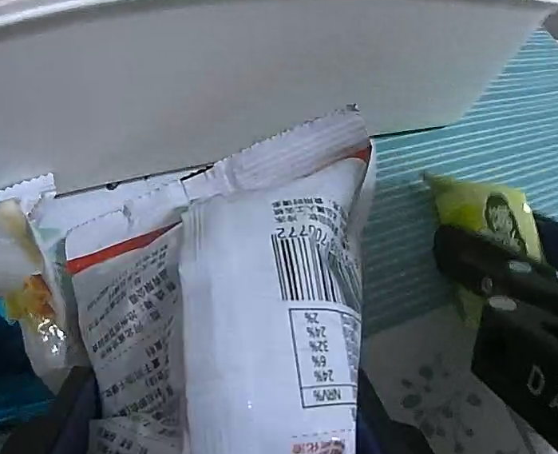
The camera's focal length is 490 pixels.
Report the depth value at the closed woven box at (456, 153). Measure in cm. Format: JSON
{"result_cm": null}
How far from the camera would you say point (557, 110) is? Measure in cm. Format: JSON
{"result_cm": 24.2}
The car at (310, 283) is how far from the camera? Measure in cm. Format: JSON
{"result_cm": null}
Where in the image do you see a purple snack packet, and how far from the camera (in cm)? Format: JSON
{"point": null, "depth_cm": null}
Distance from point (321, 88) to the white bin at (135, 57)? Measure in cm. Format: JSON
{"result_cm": 6.2}
